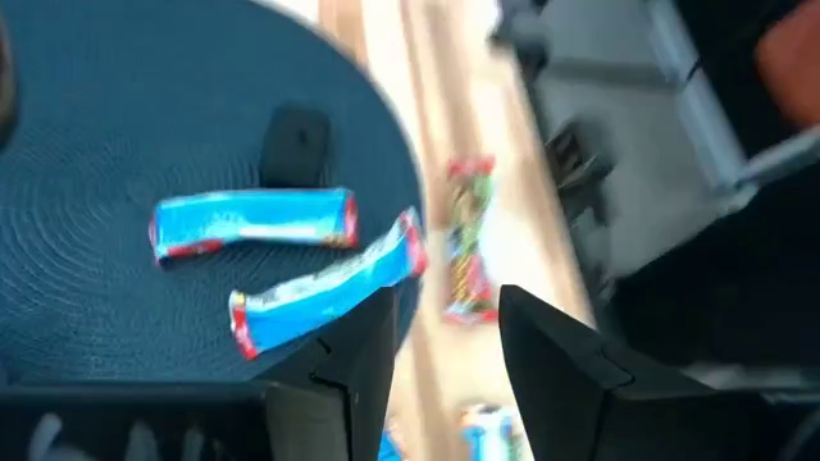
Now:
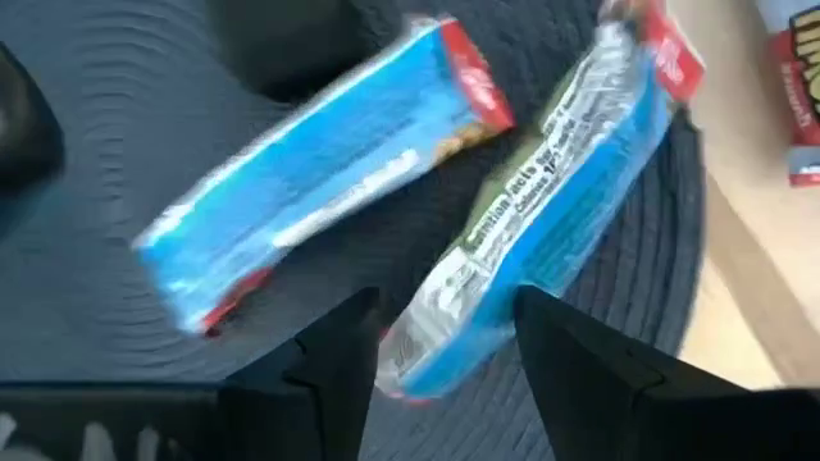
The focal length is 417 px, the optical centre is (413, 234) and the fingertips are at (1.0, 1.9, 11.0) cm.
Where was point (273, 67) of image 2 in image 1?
[278, 175]
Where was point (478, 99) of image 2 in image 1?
[348, 229]
